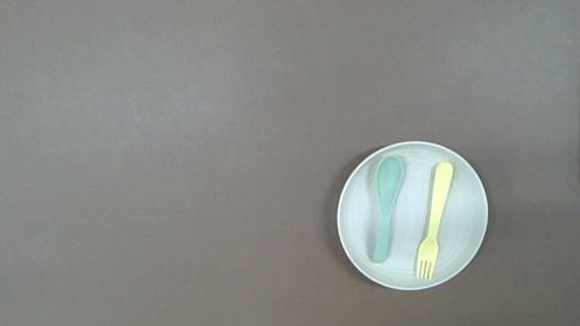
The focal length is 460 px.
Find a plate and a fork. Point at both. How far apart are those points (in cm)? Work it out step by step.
Plate: pixel (411, 216), depth ≈ 63.0 cm
Fork: pixel (435, 216), depth ≈ 62.3 cm
Offset in the image plane ≈ 3.1 cm
Depth offset = 63.0 - 62.3 = 0.7 cm
Distance = √(offset in the image plane² + depth offset²) = √(3.1² + 0.7²) = 3.2 cm
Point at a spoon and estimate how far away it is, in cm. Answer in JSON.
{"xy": [383, 209], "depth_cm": 62.1}
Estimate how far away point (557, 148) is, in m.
0.618
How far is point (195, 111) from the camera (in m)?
0.609
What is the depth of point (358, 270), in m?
0.641
